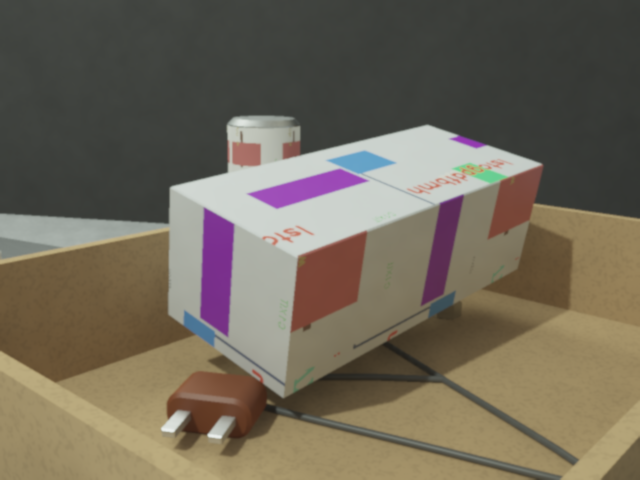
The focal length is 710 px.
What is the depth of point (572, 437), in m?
0.338
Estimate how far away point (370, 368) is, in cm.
41.2
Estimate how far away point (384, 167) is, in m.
0.420
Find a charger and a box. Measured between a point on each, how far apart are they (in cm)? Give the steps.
Charger: at (215, 406), depth ~ 33.0 cm
Box: at (342, 248), depth ~ 32.8 cm
Offset in the image plane ~ 9.4 cm
Depth offset = 33.0 - 32.8 = 0.2 cm
Straight-line distance = sqrt(offset in the image plane**2 + depth offset**2) = sqrt(9.4**2 + 0.2**2) = 9.4 cm
